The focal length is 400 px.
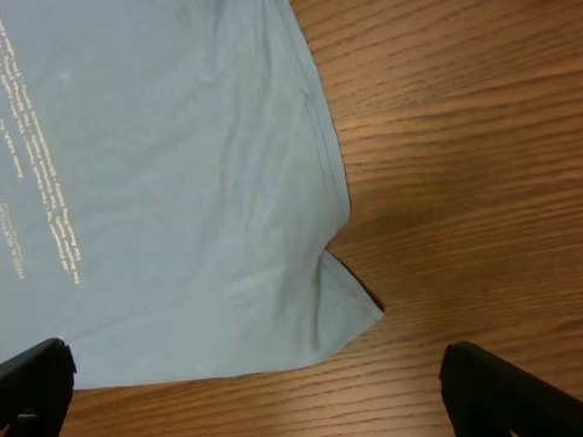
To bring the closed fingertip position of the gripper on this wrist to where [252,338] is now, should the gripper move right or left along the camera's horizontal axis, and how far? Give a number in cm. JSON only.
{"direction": "left", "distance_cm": 2.4}

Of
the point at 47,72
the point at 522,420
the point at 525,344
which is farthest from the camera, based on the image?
the point at 47,72

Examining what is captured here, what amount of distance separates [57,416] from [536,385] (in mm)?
98

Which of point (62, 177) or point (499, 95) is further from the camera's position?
point (62, 177)

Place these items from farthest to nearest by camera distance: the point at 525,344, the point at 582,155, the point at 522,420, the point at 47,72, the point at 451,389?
the point at 47,72, the point at 525,344, the point at 582,155, the point at 451,389, the point at 522,420

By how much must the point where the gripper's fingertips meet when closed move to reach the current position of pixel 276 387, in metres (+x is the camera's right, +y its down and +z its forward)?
(-0.004, 0.106, 0.231)

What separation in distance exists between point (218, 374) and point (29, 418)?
0.897 ft

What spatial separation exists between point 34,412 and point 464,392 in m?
0.09

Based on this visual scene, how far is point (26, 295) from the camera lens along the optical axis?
1.175ft

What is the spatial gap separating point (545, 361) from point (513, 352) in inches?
0.81

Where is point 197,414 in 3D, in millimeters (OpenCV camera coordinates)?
(-84, 175, 343)

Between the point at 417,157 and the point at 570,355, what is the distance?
0.17 meters

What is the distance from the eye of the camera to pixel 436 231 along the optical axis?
11.24 inches

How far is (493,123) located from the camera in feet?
0.88

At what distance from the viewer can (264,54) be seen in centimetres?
28.7

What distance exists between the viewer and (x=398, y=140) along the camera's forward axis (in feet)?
0.92

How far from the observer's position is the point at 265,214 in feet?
1.00

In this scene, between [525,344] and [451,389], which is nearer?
[451,389]

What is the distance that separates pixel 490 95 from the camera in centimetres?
26.7

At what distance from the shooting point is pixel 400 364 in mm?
304

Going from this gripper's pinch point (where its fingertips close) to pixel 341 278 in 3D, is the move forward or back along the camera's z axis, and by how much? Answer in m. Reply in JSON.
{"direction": "forward", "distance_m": 0.207}

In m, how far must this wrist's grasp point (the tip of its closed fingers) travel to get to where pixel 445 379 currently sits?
0.05

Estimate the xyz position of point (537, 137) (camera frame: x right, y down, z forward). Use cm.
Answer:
(15.7, -5.2, 26.6)

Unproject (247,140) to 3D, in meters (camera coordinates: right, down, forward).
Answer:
(-0.034, -0.060, 0.299)

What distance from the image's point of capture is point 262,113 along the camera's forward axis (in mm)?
294

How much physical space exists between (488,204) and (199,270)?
220 millimetres
